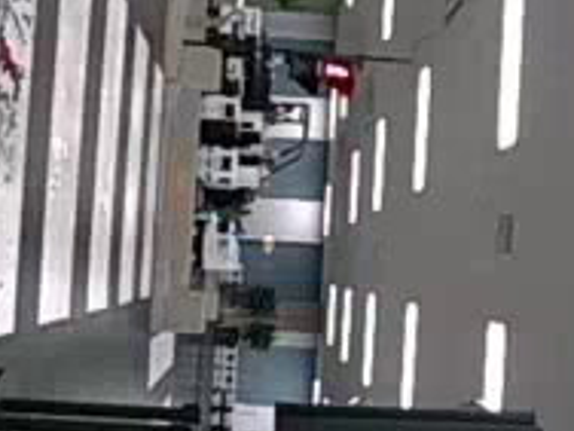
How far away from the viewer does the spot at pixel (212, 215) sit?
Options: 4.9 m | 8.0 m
8.0 m
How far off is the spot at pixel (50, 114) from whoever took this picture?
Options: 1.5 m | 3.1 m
3.1 m
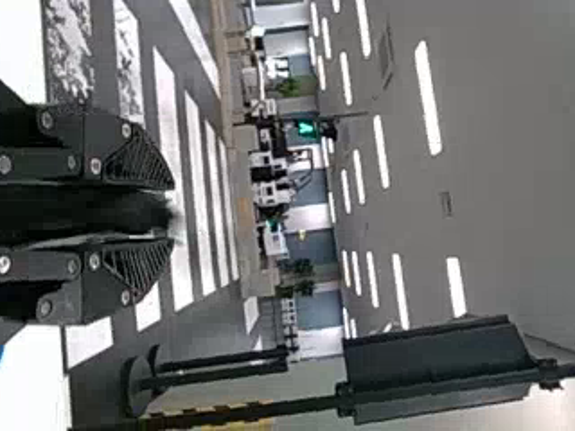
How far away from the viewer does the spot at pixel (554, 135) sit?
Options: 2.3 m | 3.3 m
2.3 m
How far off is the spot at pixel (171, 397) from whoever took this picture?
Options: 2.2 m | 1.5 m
2.2 m
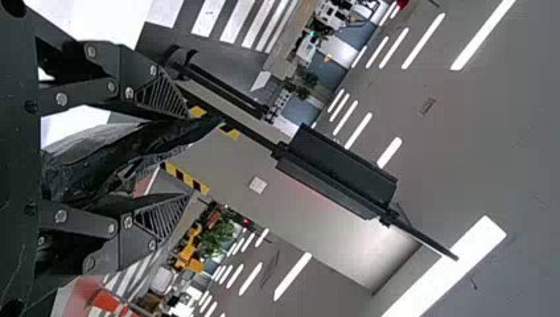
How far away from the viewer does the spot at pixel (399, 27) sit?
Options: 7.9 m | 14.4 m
7.9 m
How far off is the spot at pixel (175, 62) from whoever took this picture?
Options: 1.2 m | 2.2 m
2.2 m
